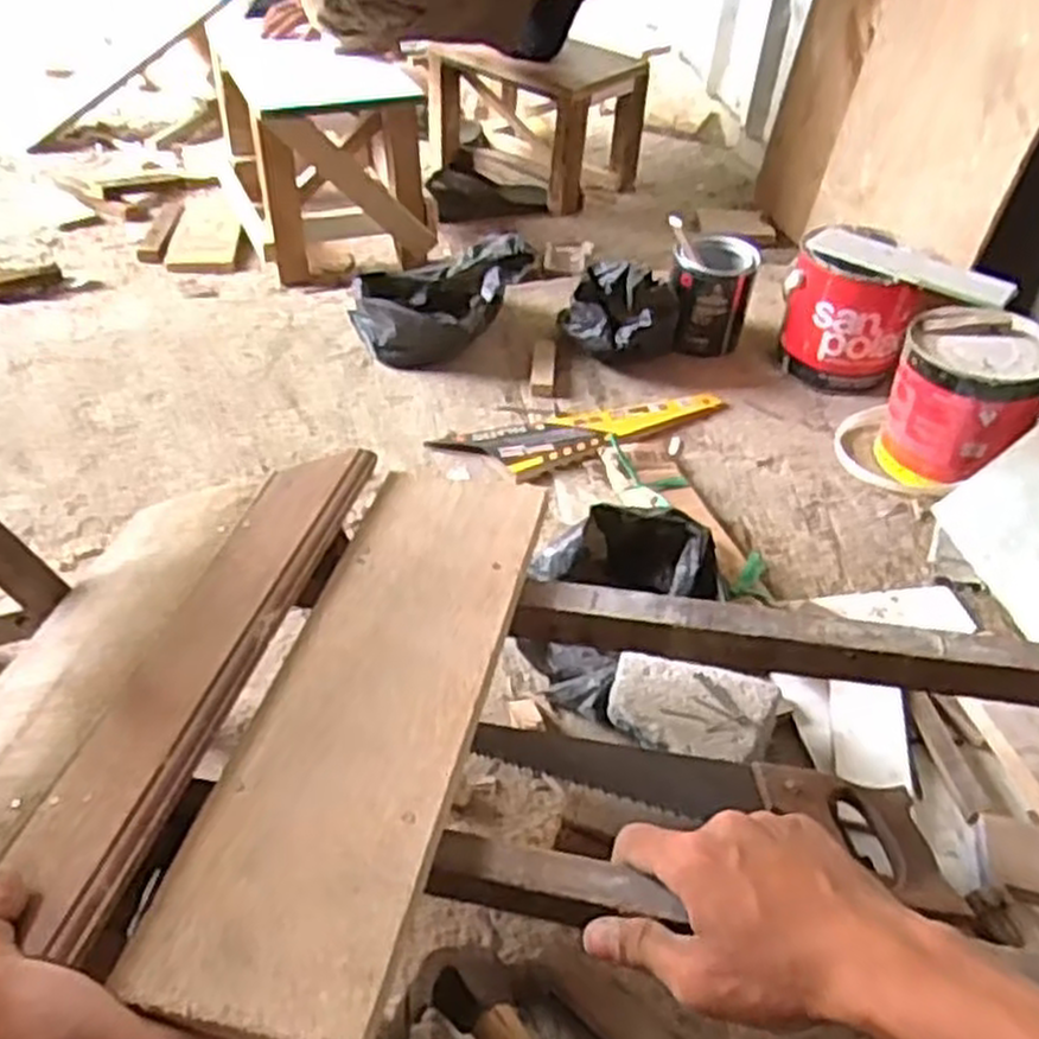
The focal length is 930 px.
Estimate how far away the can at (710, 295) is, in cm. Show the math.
Edge pixels: (715, 235), (715, 357)
Actual size: about 16.2 cm
Apparent size = 357 - 235 = 122 px
Depth = focal length * actual size / apparent size = 930 * 16.2 / 122 = 123.5 cm
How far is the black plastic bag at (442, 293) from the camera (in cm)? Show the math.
Edge pixels: (349, 316), (536, 260)
Actual size: about 25.0 cm
Apparent size = sqrt((536 - 349)^2 + (316 - 260)^2) = 195 px
Depth = focal length * actual size / apparent size = 930 * 25.0 / 195 = 119.2 cm
